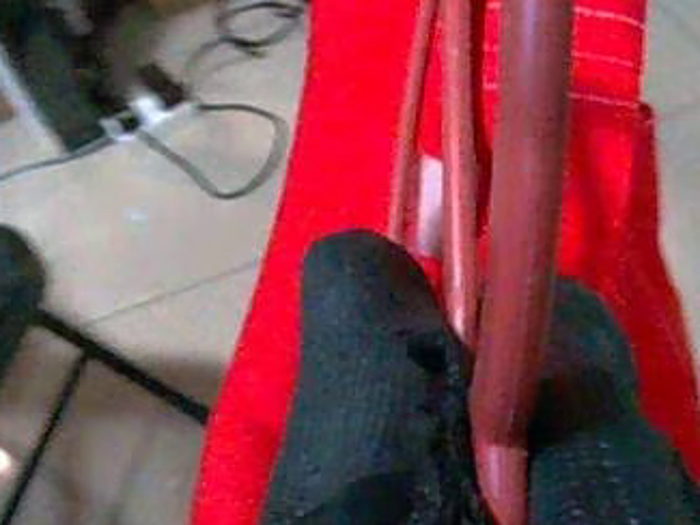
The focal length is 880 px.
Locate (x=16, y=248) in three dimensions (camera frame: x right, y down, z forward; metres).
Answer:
(-0.292, -0.013, 0.777)

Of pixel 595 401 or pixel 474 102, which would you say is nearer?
pixel 595 401

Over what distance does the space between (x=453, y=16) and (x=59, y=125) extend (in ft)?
4.491

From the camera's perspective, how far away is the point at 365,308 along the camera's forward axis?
0.073 m

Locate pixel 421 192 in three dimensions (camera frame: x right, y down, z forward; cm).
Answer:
(1.0, -1.0, 12.6)

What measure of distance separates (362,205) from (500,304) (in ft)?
0.270

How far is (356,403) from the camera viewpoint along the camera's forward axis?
0.063 metres

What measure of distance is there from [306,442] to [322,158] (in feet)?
0.302

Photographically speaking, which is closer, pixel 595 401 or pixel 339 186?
pixel 595 401

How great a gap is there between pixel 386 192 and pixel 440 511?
0.283ft

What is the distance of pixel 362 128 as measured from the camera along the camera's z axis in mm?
147

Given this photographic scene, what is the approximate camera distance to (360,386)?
0.065 meters

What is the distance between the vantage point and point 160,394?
0.940m

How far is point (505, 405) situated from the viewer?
0.062 metres

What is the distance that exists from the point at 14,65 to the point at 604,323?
138.3cm

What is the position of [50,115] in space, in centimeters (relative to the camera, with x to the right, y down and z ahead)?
(-47.0, -23.3, 138.2)

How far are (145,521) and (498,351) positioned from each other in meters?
0.952

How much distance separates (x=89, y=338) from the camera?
35.07 inches

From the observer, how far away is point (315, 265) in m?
0.088

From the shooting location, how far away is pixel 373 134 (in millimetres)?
145
